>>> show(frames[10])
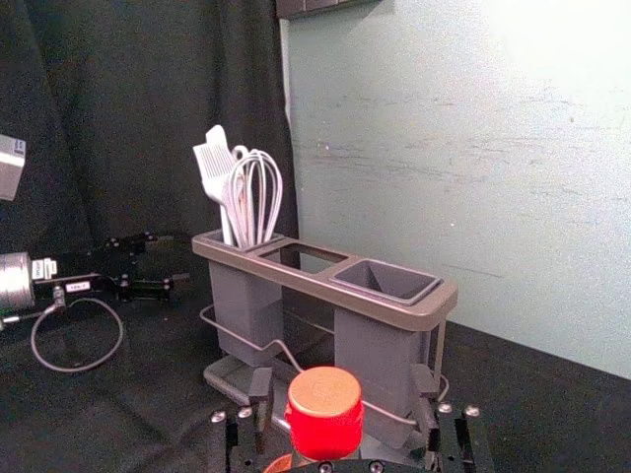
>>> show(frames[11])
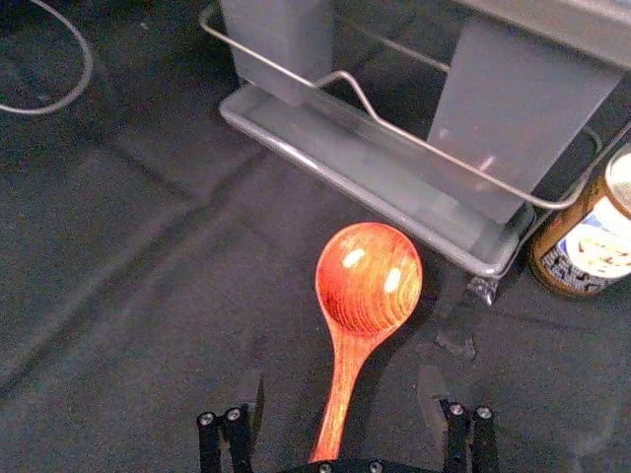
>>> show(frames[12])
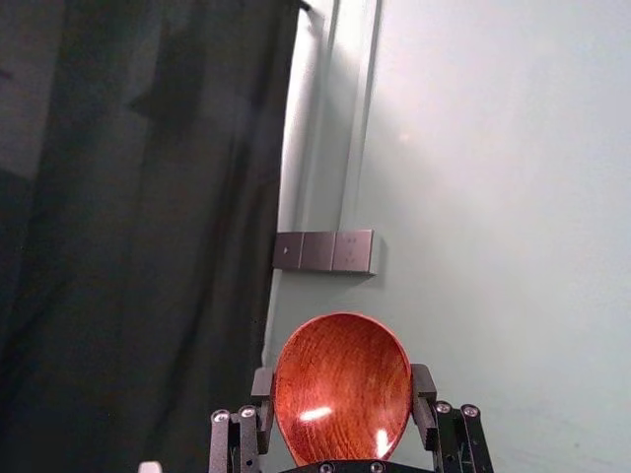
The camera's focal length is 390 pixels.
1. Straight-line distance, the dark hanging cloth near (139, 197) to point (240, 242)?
roughly 22.5 cm
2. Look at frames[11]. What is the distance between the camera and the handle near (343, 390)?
roughly 20.4 cm
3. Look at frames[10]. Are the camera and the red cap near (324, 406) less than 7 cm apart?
no
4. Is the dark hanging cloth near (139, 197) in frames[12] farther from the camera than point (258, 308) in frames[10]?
yes
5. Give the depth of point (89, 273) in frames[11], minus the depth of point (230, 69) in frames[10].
-58.3 cm
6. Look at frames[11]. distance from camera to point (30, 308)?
roughly 25.0 cm
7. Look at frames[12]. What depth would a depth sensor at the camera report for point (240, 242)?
roughly 86.1 cm
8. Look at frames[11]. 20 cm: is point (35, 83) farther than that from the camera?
yes
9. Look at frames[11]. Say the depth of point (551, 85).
roughly 14.3 cm
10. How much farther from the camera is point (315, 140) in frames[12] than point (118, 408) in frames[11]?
71.9 cm
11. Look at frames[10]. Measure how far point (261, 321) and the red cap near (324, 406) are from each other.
roughly 22.1 cm
